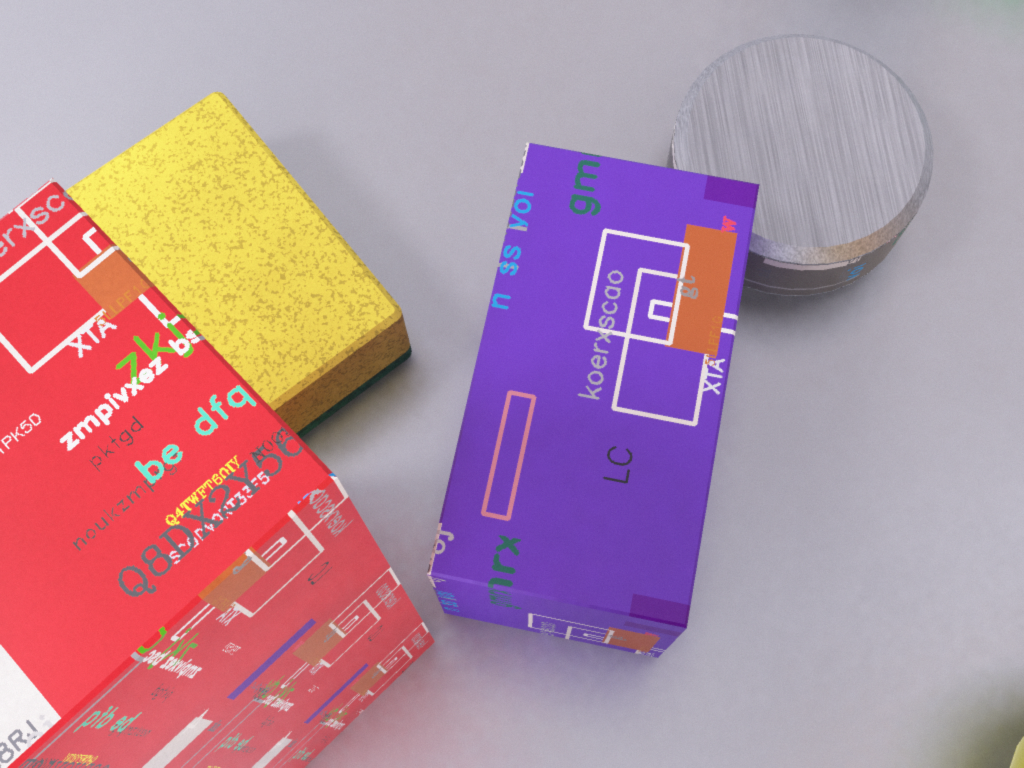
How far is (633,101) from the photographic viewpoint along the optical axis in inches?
17.82

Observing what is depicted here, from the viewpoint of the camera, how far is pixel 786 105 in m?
0.41

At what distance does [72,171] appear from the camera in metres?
0.45

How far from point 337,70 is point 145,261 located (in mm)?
113

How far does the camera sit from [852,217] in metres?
0.40

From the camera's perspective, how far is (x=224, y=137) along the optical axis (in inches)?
15.97

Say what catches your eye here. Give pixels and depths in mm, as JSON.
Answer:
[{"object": "sponge", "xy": [249, 261], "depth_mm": 392}]

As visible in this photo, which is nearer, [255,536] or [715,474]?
[255,536]

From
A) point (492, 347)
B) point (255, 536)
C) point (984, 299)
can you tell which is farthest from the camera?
point (984, 299)

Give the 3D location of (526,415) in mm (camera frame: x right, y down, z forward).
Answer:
(4, 9, 338)

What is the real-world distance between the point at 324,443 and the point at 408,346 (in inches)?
1.67

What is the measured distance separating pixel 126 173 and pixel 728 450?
21.5 cm

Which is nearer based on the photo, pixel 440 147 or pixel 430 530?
pixel 430 530

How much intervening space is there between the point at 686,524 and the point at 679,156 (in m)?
0.14

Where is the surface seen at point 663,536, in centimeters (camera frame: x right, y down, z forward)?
(4.0, 4.0, 32.7)

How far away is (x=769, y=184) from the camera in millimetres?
403

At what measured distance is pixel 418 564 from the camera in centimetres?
40.1

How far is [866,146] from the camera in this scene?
0.41 meters
